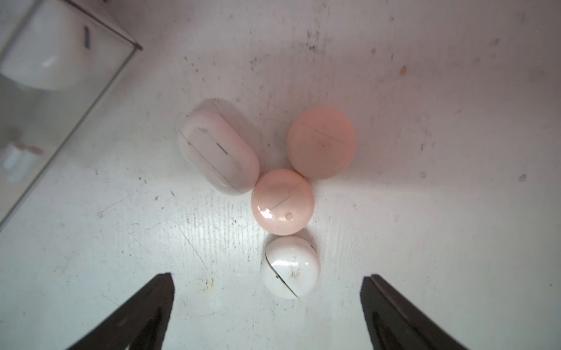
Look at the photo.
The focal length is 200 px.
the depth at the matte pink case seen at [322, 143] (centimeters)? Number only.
13.6
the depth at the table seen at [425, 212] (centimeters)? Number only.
16.4
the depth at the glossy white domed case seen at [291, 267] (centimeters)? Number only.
15.5
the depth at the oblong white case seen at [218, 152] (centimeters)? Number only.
13.7
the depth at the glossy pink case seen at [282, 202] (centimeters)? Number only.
14.5
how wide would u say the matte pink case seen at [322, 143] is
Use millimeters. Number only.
48
